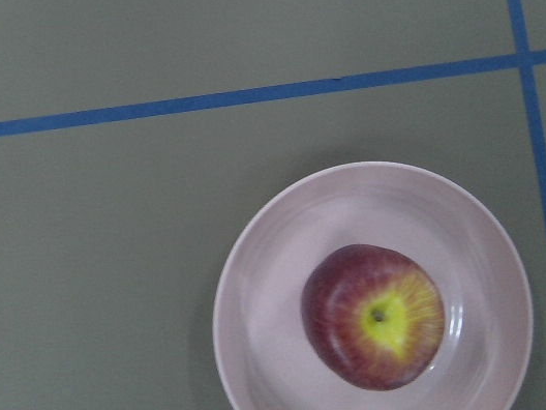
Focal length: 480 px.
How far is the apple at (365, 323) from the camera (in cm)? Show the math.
True span ≈ 7.5 cm
Edges: (329, 367), (416, 264)
Apparent span = √((416 − 329)² + (367 − 264)²) = 135 px
Depth = focal length × true span ÷ apparent span = 480 × 7.5 ÷ 135 = 26.7 cm
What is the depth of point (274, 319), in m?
0.321
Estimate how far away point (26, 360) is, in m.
0.324
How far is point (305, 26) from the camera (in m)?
0.339
